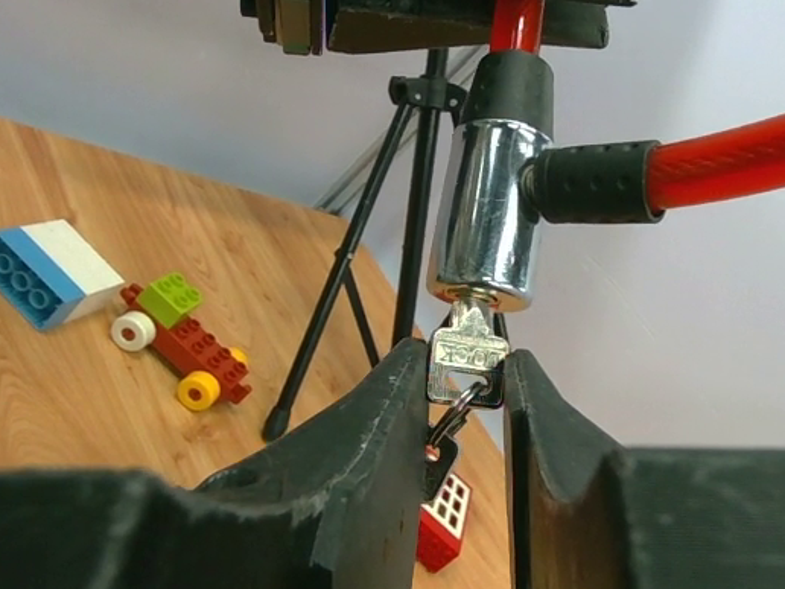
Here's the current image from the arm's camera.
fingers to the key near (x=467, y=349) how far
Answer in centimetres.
About 1.4 cm
